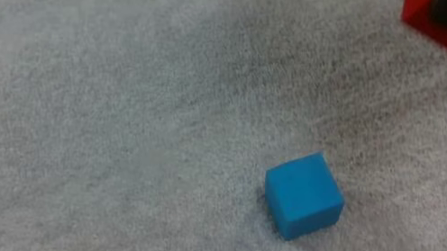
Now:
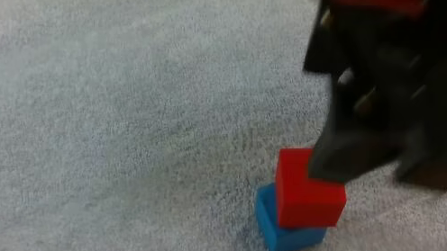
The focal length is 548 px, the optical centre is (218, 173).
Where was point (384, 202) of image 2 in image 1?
[401, 183]
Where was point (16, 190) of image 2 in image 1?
[13, 169]
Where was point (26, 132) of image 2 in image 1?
[22, 107]
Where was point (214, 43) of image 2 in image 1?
[221, 8]
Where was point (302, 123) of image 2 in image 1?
[314, 97]
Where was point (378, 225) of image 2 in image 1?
[395, 208]
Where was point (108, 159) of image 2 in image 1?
[109, 136]
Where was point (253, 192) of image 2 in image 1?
[262, 172]
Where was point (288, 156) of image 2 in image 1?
moved
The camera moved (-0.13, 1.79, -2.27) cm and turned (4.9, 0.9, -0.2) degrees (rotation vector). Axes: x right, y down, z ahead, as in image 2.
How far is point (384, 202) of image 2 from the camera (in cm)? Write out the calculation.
Same point in image 1: (401, 183)
Lens distortion: small
Without the rotation = (401, 183) rotated by (-4.9, -0.9, 0.2) degrees = (392, 231)
Disparity in y = 231 - 202 = 29 px
Pixels from centre = 231 - 173 = 58 px
Depth = (focal length * move down - pixels from centre * move ahead) / disparity = (548 * 1.79 - 58 * (-2.27)) / 29 = (980.92 - (-131.66)) / 29 = 1112.58 / 29 = 38.4 cm
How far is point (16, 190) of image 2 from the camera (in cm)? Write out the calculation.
Same point in image 1: (13, 169)
Lens distortion: small
Without the rotation = (13, 169) rotated by (-4.9, -0.9, 0.2) degrees = (2, 215)
Disparity in y = 215 - 190 = 25 px
Pixels from centre = 215 - 173 = 42 px
Depth = (focal length * move down - pixels from centre * move ahead) / disparity = (548 * 1.79 - 42 * (-2.27)) / 25 = (980.92 - (-95.34)) / 25 = 1076.26 / 25 = 43.1 cm
